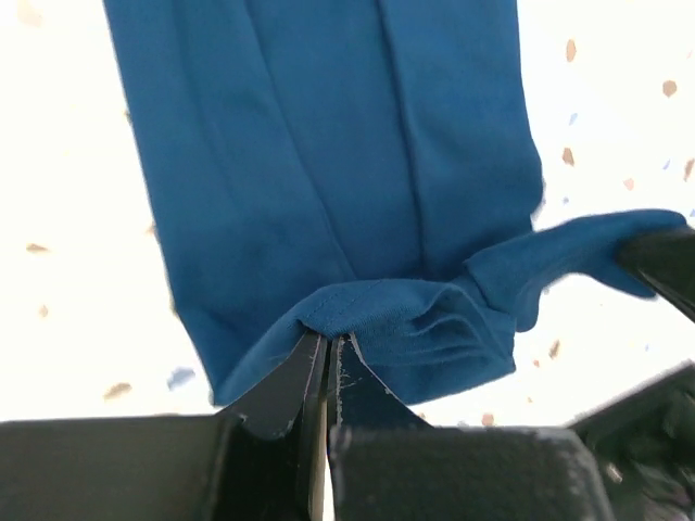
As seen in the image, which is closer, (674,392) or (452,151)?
(452,151)

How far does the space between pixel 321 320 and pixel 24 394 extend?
0.586 ft

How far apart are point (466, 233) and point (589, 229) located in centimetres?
9.2

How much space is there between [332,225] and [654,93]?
269 millimetres

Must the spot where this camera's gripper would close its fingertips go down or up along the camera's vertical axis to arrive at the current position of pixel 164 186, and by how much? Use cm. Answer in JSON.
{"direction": "up", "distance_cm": 6.4}

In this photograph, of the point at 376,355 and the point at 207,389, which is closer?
the point at 376,355

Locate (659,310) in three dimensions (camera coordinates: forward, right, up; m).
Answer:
(0.342, 0.249, -0.038)

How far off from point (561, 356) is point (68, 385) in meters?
0.318

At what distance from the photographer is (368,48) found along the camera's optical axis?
23.8cm

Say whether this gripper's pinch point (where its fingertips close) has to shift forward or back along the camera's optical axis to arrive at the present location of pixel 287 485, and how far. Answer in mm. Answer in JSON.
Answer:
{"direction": "back", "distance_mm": 96}

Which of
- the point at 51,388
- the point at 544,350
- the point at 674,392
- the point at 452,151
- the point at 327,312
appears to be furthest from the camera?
the point at 674,392

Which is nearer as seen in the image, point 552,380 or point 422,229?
point 422,229

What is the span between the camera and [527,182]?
0.912 feet

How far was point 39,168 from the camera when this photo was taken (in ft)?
0.657

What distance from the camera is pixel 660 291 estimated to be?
171 mm

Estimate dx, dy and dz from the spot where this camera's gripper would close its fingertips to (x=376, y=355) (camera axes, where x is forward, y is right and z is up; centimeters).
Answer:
(0.2, 1.6, -0.8)

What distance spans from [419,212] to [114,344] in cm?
18.4

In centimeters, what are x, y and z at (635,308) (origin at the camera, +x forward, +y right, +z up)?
(33.3, 22.4, -3.6)

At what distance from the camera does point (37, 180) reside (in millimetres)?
201

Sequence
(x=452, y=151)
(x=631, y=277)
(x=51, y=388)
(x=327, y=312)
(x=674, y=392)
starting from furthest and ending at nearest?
(x=674, y=392) > (x=452, y=151) > (x=51, y=388) > (x=631, y=277) > (x=327, y=312)

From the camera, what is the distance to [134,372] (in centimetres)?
22.4

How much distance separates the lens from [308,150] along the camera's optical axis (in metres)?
0.234

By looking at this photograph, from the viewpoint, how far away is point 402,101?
245 mm

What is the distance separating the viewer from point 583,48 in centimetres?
28.9

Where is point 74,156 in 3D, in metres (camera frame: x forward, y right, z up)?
(0.204, -0.137, 0.052)

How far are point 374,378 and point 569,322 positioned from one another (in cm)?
26.9

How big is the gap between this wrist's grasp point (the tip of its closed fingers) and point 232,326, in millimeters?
102
